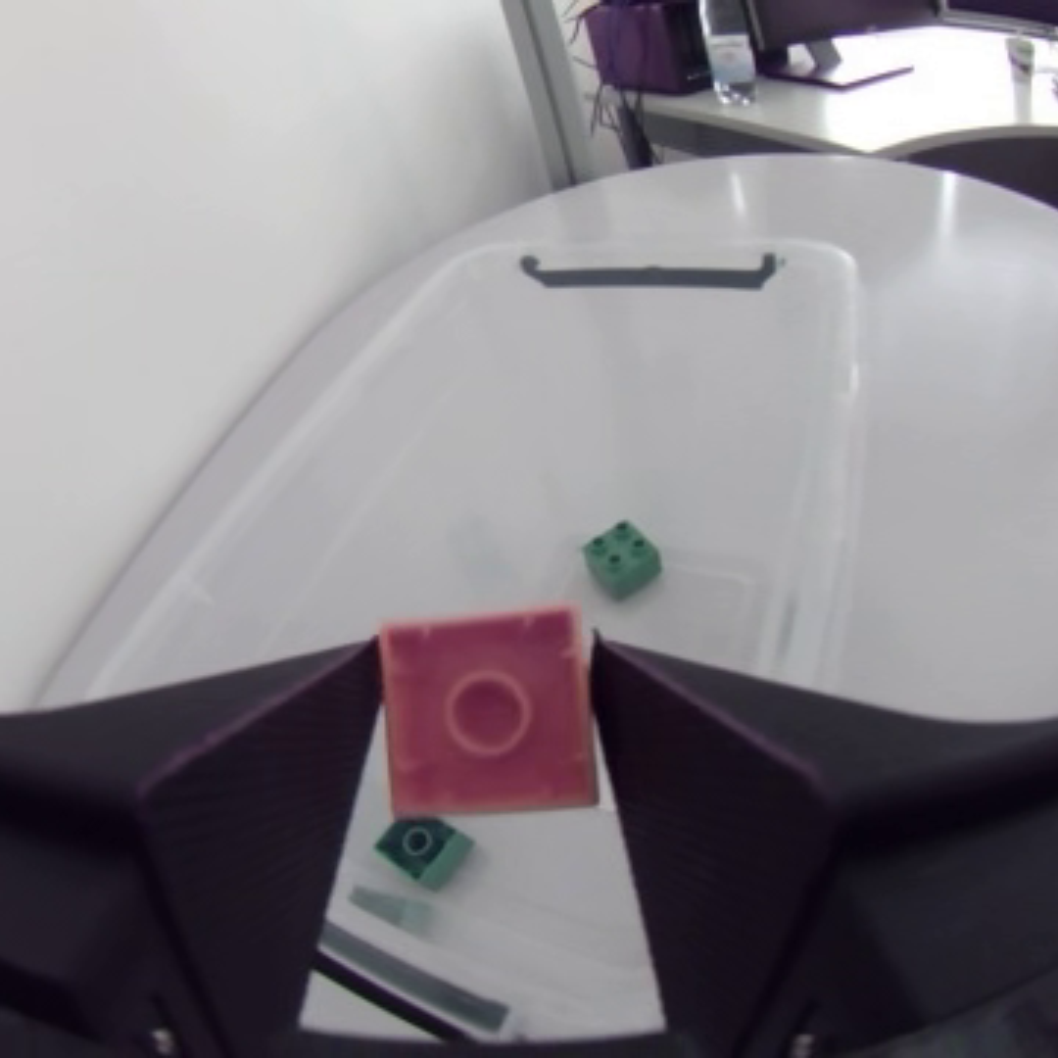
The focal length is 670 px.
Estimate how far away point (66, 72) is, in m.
0.395
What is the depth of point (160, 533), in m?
0.534
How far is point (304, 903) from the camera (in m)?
0.067
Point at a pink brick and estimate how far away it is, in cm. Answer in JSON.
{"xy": [483, 674], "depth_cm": 9.6}
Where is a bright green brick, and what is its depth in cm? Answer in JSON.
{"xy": [424, 847], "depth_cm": 25.9}
